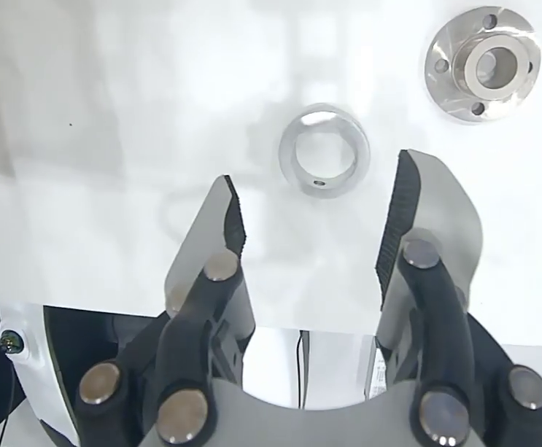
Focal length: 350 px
Q1. Using depth, how far is the metal flange at (484, 63) from the spot at (99, 428)? Answer in cm. Number only.
A1. 19.0

Q2. Tell me how far it is between the spot at (227, 135) and the spot at (224, 1). Answer in cm. Number only.
A2. 7.4

Q3. How far apart are the spot at (168, 68) and the spot at (448, 206) in real space, point to point? Answer in cm. Number only.
A3. 17.2

Q4. How far from the spot at (117, 4) is the spot at (206, 103)? Answer in cm. Number only.
A4. 7.1

Q5. What depth would a depth sensor at the camera report for the metal flange at (484, 63)? Answer in cm. Number only.
A5. 15.0

Q6. Find which of the spot at (117, 4) and the spot at (448, 206) lies farther from the camera.
A6. spot at (117, 4)

Q7. what depth is the spot at (224, 1) at
Answer in cm. Number only.
A7. 17.4

Q8. Is the spot at (168, 68) more remote from the camera than the spot at (99, 428)?
A8. Yes.

